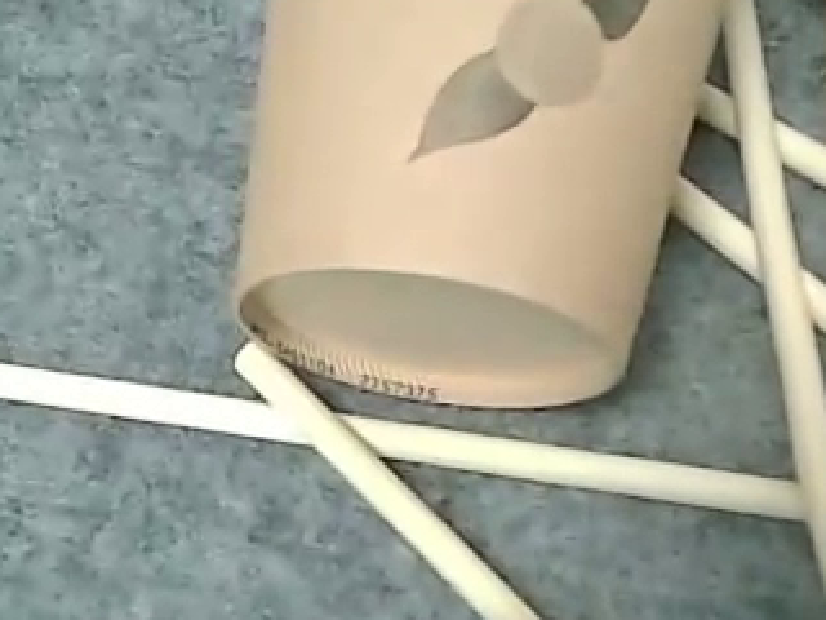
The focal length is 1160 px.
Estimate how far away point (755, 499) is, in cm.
16.3
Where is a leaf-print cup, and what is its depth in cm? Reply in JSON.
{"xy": [494, 27], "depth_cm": 12.7}
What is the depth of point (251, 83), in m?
0.20
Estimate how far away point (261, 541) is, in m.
0.17
